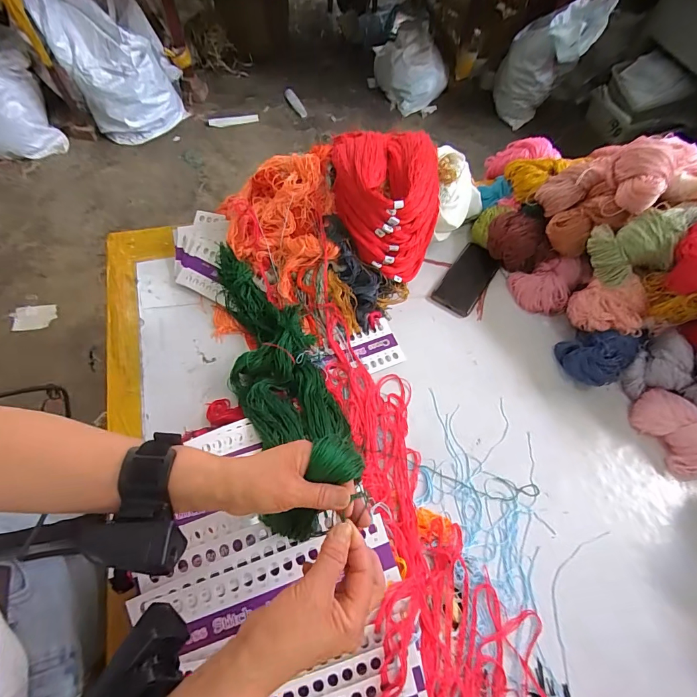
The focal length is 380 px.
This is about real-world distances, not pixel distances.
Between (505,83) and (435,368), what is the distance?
2.17 metres

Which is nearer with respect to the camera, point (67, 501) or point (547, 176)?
point (67, 501)

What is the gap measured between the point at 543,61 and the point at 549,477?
2168 mm

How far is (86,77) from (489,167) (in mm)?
1835

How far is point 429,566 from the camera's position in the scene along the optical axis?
0.47 meters

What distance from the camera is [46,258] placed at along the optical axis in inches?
57.64

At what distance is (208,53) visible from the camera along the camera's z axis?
2.05 metres

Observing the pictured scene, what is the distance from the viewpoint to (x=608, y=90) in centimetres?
210.9

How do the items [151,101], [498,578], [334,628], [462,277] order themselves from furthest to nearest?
[151,101], [462,277], [498,578], [334,628]

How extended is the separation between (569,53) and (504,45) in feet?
1.53

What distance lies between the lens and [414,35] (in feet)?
6.51

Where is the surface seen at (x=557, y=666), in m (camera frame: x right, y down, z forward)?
(0.247, 0.375, 0.444)

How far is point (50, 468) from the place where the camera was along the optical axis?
284 millimetres

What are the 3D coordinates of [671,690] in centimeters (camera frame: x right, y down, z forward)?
(37.2, 39.4, 43.2)

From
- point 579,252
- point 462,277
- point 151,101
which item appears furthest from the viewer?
point 151,101

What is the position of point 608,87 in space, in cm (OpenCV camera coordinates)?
(144.6, -145.3, 209.2)

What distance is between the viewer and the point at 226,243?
2.134 ft

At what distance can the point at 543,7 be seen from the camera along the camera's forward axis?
180.2cm

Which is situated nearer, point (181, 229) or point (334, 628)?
point (334, 628)

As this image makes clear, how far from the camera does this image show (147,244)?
0.71 meters

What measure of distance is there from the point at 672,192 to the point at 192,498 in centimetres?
82.7

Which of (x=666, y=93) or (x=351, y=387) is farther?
(x=666, y=93)

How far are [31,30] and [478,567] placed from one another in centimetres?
233.4
